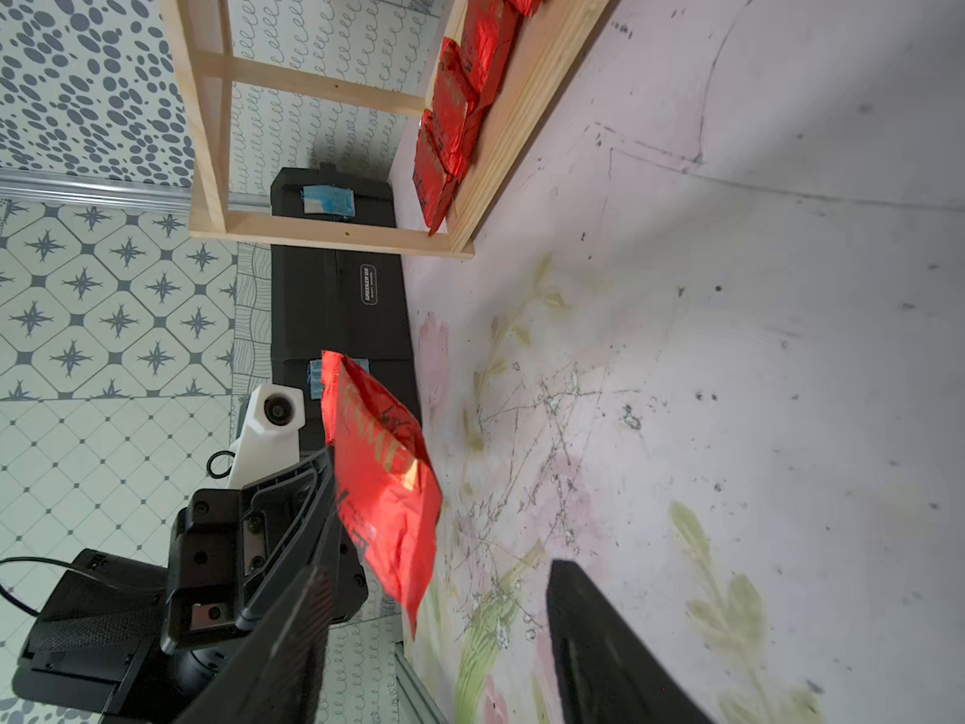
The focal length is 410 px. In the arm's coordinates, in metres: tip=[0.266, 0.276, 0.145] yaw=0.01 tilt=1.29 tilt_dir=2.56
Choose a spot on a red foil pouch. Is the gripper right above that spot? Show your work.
Red foil pouch: pixel (453, 99)
Going straight down, the gripper lands at: (801, 531)
Offset right in the picture ≈ -0.157 m
Offset up in the picture ≈ 0.240 m
Picture right, in the arm's axes = (cos(yaw), sin(yaw)) = (cos(0.01), sin(0.01)) = (1.000, 0.010)
Picture up, in the arm's axes = (-sin(yaw), cos(yaw)) = (-0.010, 1.000)
Move = offset right × picture right + offset up × picture up = -0.157 × (1.000, 0.010) + 0.240 × (-0.010, 1.000) = (-0.159, 0.238) m
New position = tip + move = (0.266, 0.276) + (-0.159, 0.238) = (0.107, 0.514) m
Distance to move = √((-0.159)² + 0.238²) = 0.286 m
Lined up (within 0.02 m)? 0.286 ≥ 0.02, so no
